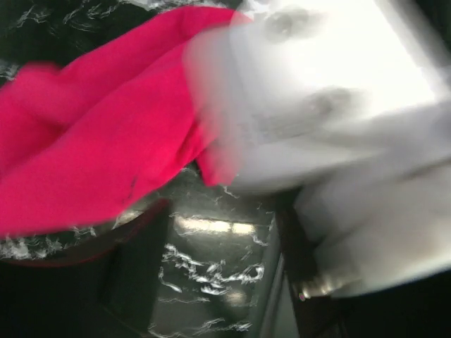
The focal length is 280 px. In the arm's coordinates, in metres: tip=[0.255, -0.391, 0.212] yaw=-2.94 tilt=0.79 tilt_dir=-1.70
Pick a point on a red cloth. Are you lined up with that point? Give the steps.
Red cloth: pixel (97, 130)
Going straight down, the gripper lands at: (176, 169)
Gap right in the image ≈ -0.077 m
Gap up in the image ≈ 0.043 m
Image right, in the arm's axes = (cos(yaw), sin(yaw)) = (cos(-2.94), sin(-2.94)) = (-0.980, -0.200)
Image up, in the arm's axes = (-sin(yaw), cos(yaw)) = (0.200, -0.980)
Move = gap right × image right + gap up × image up = -0.077 × (-0.980, -0.200) + 0.043 × (0.200, -0.980) = (0.084, -0.027) m
New position = tip + move = (0.255, -0.391) + (0.084, -0.027) = (0.339, -0.418) m
Length of the move = √(0.084² + (-0.027)²) = 0.088 m
Lined up (within 0.02 m)? 0.088 ≥ 0.02, so no
